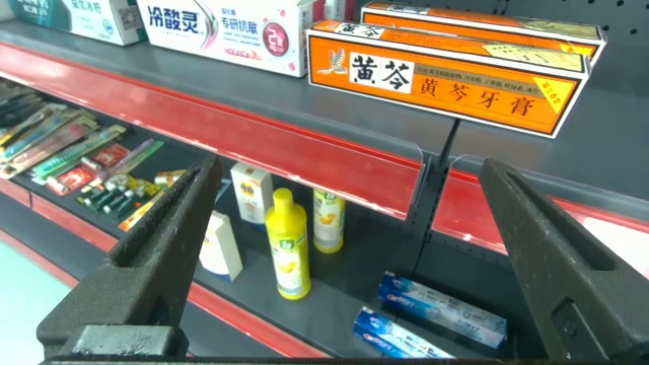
> When you look at this picture and think about how far things are from the camera, which would you say is nearer, the orange box at (446, 80) or the spot at pixel (441, 272)?
a. the orange box at (446, 80)
b. the spot at pixel (441, 272)
a
> If I'm looking through this camera, how far away is the spot at pixel (77, 193)?
a. 424 mm
b. 763 mm
b
> distance camera the spot at pixel (90, 84)
a. 338 mm
b. 1042 mm
c. 593 mm
a
> Now determine: the spot at pixel (360, 147) or the spot at pixel (160, 163), which is farther from the camera?
a. the spot at pixel (160, 163)
b. the spot at pixel (360, 147)
a
